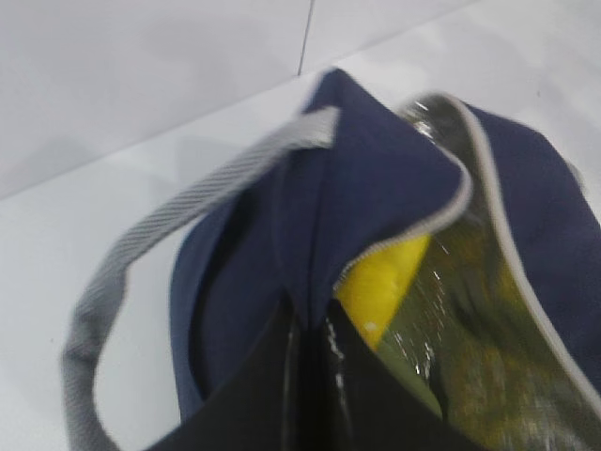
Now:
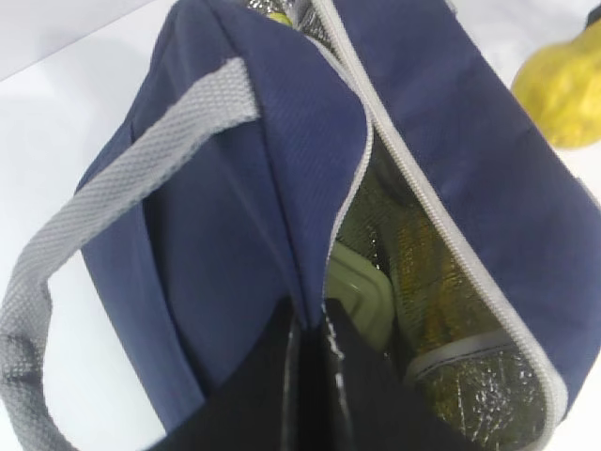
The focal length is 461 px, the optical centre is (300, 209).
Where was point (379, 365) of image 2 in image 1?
on the gripper
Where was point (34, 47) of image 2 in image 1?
[126, 142]
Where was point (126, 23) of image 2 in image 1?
[207, 127]
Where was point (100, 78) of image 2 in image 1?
[179, 173]
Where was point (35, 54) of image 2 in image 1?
[126, 148]
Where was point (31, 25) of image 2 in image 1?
[129, 124]
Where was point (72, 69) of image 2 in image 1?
[155, 163]
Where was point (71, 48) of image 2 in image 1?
[157, 144]
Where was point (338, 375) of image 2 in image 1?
on the gripper
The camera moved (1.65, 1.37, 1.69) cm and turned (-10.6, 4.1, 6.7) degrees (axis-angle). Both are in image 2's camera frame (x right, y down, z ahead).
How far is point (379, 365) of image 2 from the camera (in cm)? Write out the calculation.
Same point in image 1: it moves with the camera, so can't triangulate
Depth ≈ 8.5 cm
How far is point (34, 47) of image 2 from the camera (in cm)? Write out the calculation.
Same point in image 1: (126, 142)
Lens distortion: small
With the camera's turn undone = (126, 142) rotated by (10.6, -4.1, -6.7) degrees = (66, 73)
Parallax in x = 66 - 34 = 32 px
Pixels from centre = 66 - 300 = -234 px
Depth = (focal length × move right - pixels from centre × move ahead) / parallax = (461 × 1.65 - (-234) × 1.69) / 32 = (760.65 - (-395.46)) / 32 = 1156.11 / 32 = 36.1 cm
